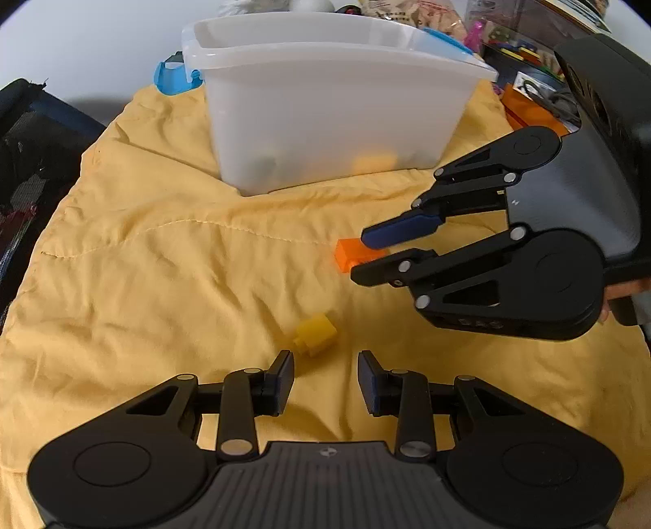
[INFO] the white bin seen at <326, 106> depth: 19.1 cm
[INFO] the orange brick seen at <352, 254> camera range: 19.6 cm
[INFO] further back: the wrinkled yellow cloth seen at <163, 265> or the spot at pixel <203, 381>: the wrinkled yellow cloth seen at <163, 265>
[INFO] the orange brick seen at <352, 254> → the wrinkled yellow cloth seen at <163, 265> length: 13.0 cm
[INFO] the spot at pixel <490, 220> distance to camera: 25.4 cm
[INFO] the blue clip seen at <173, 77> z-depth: 16.3 cm
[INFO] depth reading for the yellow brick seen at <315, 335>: 16.8 cm
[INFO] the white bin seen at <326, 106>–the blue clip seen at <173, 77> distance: 11.9 cm
